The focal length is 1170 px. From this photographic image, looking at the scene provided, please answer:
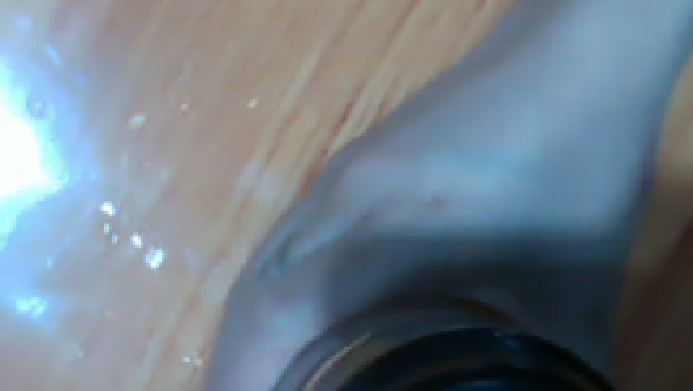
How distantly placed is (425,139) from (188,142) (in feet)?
0.22

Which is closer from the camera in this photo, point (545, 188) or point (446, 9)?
point (545, 188)

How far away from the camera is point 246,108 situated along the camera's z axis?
11.76 inches

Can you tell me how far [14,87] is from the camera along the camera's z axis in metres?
0.29

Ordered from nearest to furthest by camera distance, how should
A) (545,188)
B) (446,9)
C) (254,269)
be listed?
(545,188) < (254,269) < (446,9)

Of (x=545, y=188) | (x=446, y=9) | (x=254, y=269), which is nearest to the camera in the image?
(x=545, y=188)

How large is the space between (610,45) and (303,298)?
87mm

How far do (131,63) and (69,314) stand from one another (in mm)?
65

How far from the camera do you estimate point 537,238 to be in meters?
0.26

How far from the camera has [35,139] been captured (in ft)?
0.95

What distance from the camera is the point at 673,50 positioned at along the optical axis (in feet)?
0.88

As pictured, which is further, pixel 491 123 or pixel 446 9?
pixel 446 9

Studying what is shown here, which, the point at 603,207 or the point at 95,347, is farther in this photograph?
the point at 95,347

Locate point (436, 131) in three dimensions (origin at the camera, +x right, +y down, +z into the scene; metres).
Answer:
(0.020, -0.014, 0.261)

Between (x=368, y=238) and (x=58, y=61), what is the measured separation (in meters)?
0.09

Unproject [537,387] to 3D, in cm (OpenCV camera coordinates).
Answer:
(3.1, 3.1, 19.1)

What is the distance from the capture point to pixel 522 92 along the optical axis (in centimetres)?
26.1

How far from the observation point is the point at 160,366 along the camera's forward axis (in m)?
0.29

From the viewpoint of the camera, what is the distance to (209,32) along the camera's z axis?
0.976 feet

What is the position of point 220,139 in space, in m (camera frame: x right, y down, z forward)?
(-0.032, -0.014, 0.298)

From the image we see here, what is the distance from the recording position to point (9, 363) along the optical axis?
28.7 cm

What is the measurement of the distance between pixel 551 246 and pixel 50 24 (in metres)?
0.13

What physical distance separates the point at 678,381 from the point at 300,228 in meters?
0.12
